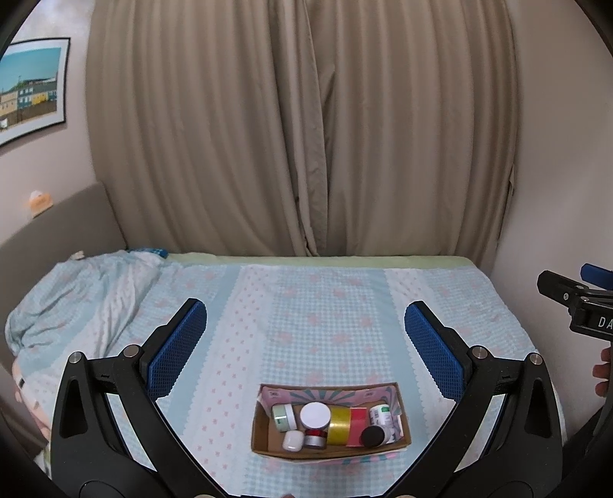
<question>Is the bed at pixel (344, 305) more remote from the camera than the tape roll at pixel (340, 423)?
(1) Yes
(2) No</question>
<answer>1</answer>
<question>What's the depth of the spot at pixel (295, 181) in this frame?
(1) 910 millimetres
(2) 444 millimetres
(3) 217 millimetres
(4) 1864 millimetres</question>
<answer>1</answer>
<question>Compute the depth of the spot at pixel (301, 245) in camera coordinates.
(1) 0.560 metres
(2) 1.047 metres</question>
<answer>2</answer>
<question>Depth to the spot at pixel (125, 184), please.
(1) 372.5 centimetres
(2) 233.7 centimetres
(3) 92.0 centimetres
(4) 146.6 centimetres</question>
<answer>3</answer>
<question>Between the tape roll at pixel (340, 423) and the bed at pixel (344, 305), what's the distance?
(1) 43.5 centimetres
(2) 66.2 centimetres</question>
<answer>1</answer>
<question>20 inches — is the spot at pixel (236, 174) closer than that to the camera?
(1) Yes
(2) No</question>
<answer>2</answer>
